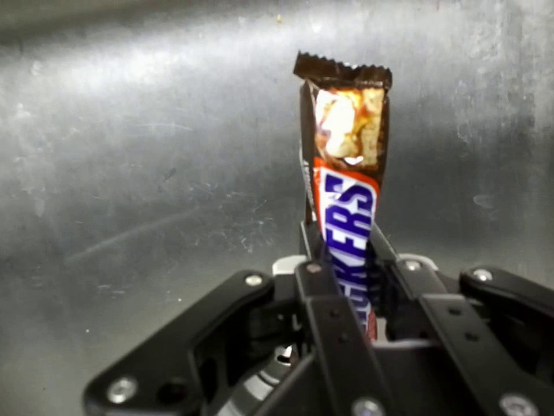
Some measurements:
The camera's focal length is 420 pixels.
the spot at 49,363 rearward offset from the spot at 224,164 - 3.8cm
farther item, the spot at 300,29 vs the chocolate bar at 348,156 - the spot at 300,29
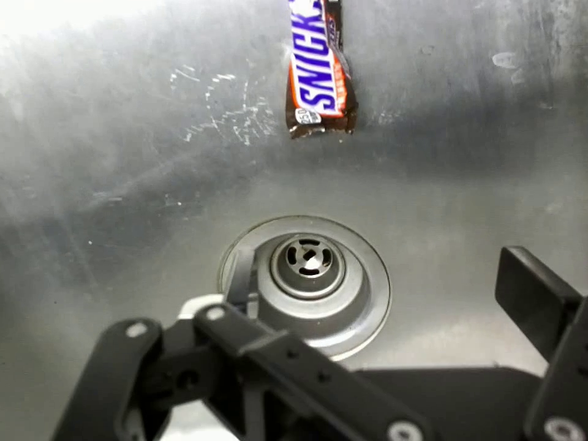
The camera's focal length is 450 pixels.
the spot at 476,271 rearward offset from the chocolate bar at 320,73 - 6.9cm
farther item, the spot at 35,73 vs the drain at 306,287 - the drain at 306,287
